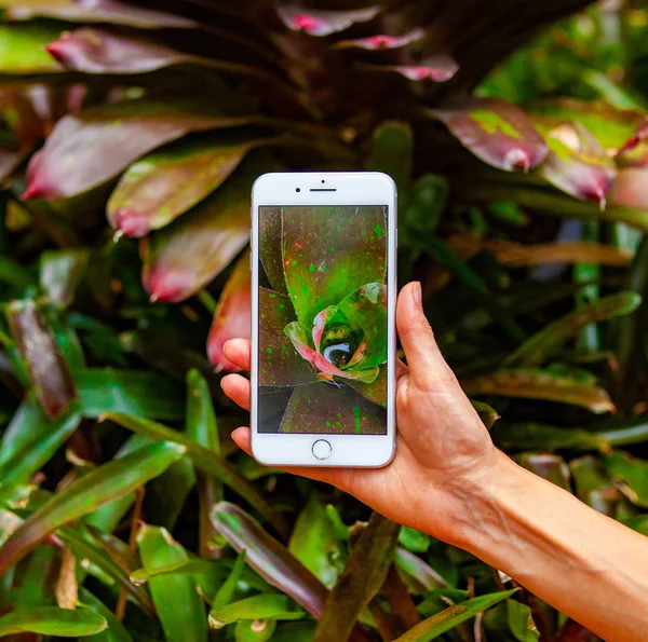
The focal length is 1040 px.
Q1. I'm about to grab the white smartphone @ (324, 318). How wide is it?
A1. About 7.6 cm.

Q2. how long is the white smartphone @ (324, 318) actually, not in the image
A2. I'd guess 15.8 cm.

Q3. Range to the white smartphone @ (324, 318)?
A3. I'd say 55.1 cm.

